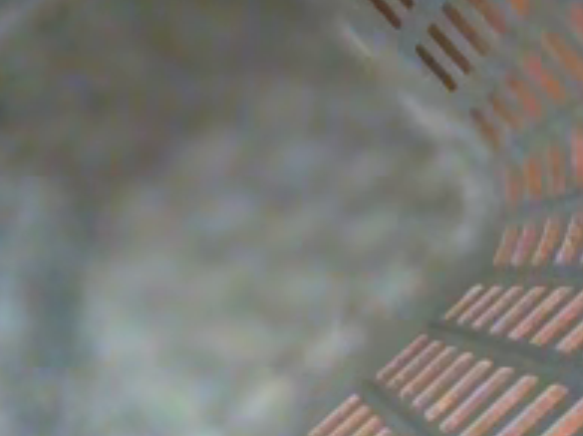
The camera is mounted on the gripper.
Q: Does the surface at (357, 422) appear deeper in the image than the surface at (300, 156)? Return a boolean.
A: False
Q: Range to the surface at (527, 22)?
A: About 324 mm
Q: Say the depth of the surface at (183, 106).
A: About 429 mm
Q: distance the surface at (387, 261) and the surface at (357, 422)
A: About 86 mm
Q: I want to know how far the surface at (168, 123) is from the camera.
A: About 428 mm
Q: Taking depth into account, what's the distance between the surface at (183, 106) and the surface at (124, 67)?
A: About 32 mm
Q: Distance of the surface at (387, 261) from the lens?
A: About 421 mm
Q: Depth estimate for the surface at (124, 67), please.
A: About 431 mm
